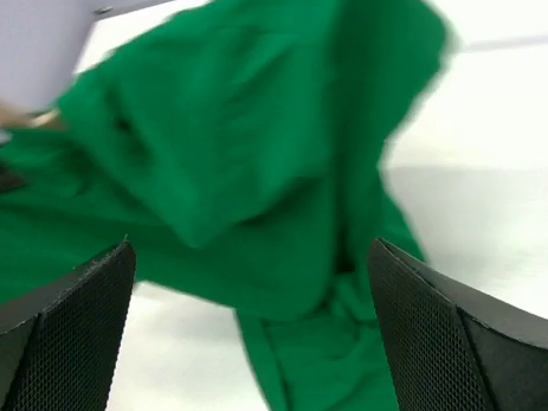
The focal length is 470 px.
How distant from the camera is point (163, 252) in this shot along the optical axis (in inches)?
13.13

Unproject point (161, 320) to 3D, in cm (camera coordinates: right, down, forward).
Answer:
(-13.9, 14.1, 57.4)

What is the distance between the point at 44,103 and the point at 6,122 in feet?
2.412

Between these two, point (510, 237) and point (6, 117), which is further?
point (510, 237)

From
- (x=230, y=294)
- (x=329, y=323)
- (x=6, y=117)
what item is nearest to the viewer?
(x=6, y=117)

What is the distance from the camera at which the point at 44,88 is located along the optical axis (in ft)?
2.936

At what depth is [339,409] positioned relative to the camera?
43.9 cm

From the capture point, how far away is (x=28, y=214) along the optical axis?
12.13 inches

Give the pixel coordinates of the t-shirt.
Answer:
[246, 129]

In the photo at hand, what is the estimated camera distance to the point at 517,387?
0.069 m

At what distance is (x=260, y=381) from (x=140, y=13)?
70.8 centimetres

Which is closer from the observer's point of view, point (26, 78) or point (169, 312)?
point (169, 312)

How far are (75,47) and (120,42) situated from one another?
158 mm

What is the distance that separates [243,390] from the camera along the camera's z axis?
1.610 ft

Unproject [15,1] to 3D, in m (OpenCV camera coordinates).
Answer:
(-0.488, -0.385, 0.837)

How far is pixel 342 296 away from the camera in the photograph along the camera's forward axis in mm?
444

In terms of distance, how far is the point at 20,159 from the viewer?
268 mm
